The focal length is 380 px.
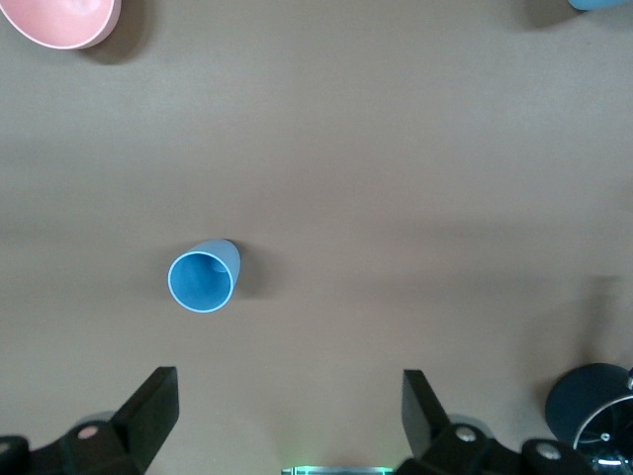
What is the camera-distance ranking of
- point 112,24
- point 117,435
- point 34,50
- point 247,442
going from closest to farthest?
1. point 117,435
2. point 112,24
3. point 34,50
4. point 247,442

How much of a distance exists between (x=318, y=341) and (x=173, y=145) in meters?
0.357

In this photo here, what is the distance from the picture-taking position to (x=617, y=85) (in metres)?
0.503

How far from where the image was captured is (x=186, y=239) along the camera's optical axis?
554 mm

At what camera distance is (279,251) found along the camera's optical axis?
0.559m

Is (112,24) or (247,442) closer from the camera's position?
(112,24)

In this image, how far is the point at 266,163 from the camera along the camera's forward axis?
0.526 m

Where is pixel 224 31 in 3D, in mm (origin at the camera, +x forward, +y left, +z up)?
(484, 121, 265)

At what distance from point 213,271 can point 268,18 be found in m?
0.347

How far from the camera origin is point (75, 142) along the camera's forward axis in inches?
20.37

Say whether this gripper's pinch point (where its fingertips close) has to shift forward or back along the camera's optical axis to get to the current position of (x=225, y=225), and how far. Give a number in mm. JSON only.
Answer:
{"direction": "forward", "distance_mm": 384}

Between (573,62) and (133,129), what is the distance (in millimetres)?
589

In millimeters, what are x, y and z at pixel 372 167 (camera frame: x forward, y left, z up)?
(528, -73, 98)

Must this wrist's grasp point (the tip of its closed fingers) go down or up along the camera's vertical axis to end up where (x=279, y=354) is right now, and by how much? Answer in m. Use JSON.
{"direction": "down", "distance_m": 0.122}

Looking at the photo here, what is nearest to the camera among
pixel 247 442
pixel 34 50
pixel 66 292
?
pixel 34 50

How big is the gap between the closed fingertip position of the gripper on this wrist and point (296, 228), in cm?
39.4

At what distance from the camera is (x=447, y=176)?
53.2cm

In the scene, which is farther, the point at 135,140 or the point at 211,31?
the point at 135,140

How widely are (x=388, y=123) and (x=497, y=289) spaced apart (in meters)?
0.297

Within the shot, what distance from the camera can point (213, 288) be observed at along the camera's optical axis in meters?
0.522

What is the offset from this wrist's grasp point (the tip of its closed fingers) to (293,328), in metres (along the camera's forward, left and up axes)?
(0.426, 0.029, -0.077)

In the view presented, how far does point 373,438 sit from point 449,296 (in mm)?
282

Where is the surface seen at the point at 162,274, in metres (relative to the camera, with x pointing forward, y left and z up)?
(0.567, 0.232, -0.053)

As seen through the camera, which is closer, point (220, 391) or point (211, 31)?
point (211, 31)

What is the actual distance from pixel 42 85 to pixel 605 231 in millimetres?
808

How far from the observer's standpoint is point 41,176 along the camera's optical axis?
529 millimetres

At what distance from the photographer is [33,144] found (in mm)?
518
